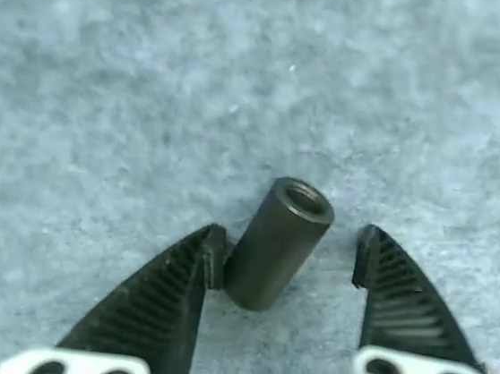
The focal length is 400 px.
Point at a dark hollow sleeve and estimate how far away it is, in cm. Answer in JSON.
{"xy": [276, 241], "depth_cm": 9.9}
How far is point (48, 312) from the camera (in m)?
0.13
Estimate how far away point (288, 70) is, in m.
0.09
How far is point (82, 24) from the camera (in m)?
0.09
